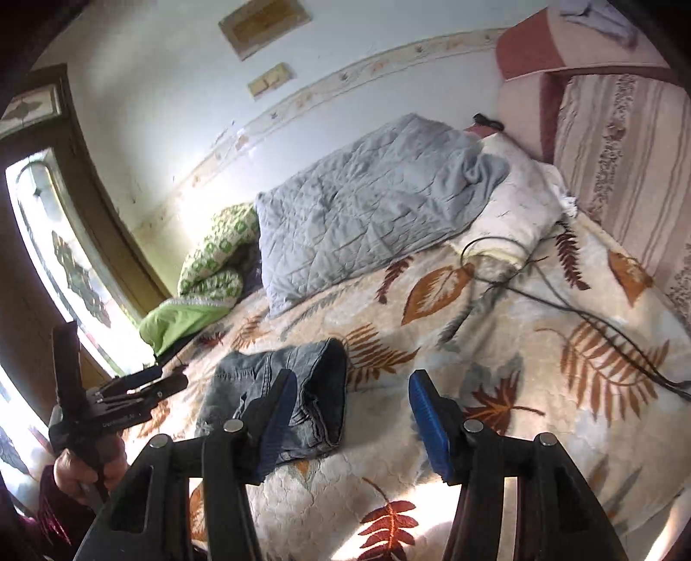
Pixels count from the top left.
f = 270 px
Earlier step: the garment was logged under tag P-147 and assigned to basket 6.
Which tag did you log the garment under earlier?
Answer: I logged the garment under tag P-147.
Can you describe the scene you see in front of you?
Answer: I see a room with a leaf-patterned cover spread out, holding a folded denim item, a quilted pillow or blanket, other bedding and a dark cable. A door with bright glass panels is on the left, and a hand there is holding another black gripper. My own gripper's two jaws are at the bottom of the view.
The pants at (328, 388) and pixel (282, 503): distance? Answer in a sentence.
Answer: Taking depth into account, the pants at (328, 388) and pixel (282, 503) are 6.4 inches apart.
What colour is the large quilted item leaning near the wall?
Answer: The large quilted item is grey.
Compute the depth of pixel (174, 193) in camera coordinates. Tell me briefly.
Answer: The scene depth at pixel (174, 193) is 39.3 inches.
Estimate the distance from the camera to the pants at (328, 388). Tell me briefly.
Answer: The depth of the pants at (328, 388) is 12.9 inches.
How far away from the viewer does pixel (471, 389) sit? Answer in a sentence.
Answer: Relative to the camera, pixel (471, 389) sits at a depth of 10.6 inches.
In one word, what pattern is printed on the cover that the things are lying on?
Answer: Leaves
